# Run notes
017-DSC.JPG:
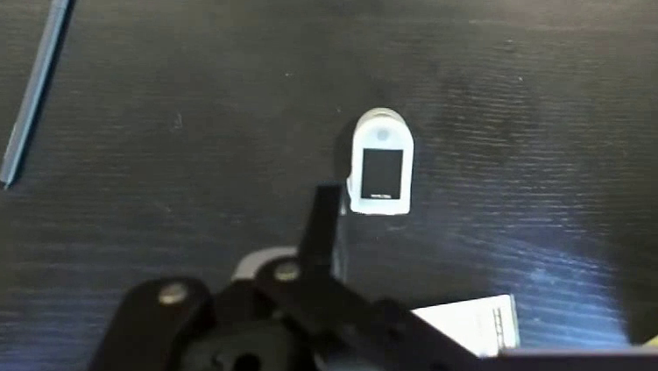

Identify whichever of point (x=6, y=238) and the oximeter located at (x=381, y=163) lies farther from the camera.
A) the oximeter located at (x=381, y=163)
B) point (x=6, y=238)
B) point (x=6, y=238)

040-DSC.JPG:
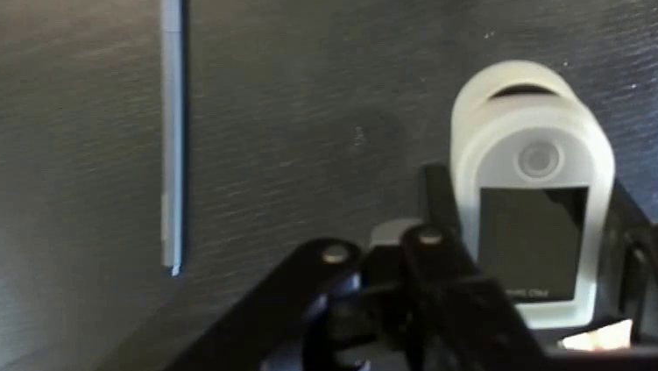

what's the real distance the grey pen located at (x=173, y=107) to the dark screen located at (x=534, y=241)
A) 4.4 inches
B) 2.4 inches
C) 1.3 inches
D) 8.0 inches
D) 8.0 inches

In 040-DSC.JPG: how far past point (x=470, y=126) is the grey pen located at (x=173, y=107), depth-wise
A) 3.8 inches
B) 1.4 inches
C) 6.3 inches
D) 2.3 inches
C) 6.3 inches

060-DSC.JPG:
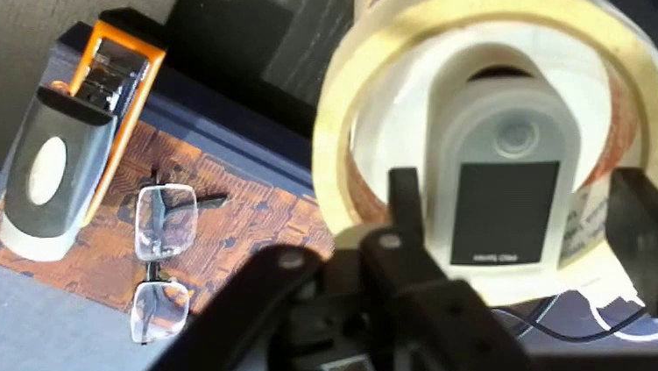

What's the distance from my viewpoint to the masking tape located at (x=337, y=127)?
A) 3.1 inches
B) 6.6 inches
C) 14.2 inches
B) 6.6 inches

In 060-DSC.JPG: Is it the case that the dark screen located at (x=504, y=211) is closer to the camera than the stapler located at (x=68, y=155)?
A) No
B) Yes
B) Yes

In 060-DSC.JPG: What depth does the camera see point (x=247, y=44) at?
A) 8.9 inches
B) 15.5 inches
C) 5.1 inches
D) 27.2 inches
B) 15.5 inches

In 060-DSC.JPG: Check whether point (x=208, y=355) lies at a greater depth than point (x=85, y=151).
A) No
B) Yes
A) No

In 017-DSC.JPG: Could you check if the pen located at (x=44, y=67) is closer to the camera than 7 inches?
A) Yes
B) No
B) No

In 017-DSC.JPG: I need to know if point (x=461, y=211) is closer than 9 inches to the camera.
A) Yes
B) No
B) No

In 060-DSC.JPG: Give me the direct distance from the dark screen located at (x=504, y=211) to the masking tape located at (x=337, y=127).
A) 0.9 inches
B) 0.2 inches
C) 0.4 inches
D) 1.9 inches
D) 1.9 inches

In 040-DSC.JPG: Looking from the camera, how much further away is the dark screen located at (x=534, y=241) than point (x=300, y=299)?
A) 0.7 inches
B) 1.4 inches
B) 1.4 inches

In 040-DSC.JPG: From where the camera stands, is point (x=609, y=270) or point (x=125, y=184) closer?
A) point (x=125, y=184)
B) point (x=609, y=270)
B) point (x=609, y=270)

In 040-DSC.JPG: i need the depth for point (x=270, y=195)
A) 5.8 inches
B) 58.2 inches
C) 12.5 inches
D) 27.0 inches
C) 12.5 inches

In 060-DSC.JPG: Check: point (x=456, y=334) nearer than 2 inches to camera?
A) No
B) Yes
A) No

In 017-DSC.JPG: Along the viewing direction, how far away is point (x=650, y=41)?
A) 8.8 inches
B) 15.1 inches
B) 15.1 inches

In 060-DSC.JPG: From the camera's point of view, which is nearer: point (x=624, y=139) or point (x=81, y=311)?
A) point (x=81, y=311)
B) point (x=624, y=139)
B) point (x=624, y=139)

